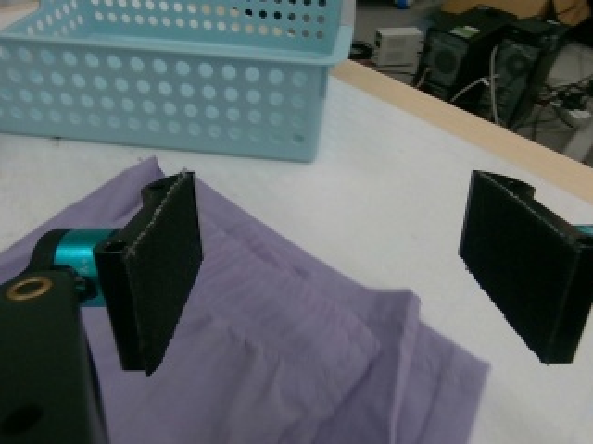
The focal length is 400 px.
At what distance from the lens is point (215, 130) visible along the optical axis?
0.285 m

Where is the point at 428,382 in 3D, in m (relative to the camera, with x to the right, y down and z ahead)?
(0.062, 0.075, 0.187)

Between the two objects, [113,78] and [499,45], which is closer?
[113,78]

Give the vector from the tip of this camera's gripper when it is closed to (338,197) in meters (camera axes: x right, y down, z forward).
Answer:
(0.019, -0.024, 0.165)

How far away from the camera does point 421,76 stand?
152.8 centimetres

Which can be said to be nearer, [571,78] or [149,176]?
[149,176]

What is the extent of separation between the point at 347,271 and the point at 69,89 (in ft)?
0.742

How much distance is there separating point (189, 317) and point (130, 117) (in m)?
0.172

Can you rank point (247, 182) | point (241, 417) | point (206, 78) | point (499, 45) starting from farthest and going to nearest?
point (499, 45) → point (247, 182) → point (206, 78) → point (241, 417)

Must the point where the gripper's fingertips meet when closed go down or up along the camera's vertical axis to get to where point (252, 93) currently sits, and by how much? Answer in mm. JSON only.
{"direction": "up", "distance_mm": 89}

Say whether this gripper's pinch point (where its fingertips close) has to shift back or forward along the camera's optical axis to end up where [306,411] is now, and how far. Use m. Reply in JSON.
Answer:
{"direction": "forward", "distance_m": 0.049}

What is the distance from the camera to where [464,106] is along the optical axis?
5.000 feet

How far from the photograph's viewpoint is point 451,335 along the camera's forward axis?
0.207 m

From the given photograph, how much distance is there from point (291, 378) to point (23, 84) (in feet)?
0.896

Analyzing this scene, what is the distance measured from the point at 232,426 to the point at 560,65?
2408 mm

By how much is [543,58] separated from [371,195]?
151.9cm

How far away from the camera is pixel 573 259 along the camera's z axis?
0.074 m

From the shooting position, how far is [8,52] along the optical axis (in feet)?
0.865

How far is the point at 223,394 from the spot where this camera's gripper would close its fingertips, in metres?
0.086

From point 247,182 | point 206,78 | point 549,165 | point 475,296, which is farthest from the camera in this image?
point 549,165

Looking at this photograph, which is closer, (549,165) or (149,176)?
(149,176)

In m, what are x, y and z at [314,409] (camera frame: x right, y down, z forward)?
(0.007, 0.076, 0.163)

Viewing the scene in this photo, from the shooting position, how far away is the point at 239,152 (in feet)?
0.976

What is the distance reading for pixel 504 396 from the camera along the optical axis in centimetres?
18.6

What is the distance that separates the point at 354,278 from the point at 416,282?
0.035m

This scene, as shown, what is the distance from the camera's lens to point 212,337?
17.3 centimetres

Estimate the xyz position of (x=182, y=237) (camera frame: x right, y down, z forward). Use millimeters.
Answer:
(-28, 4, 99)
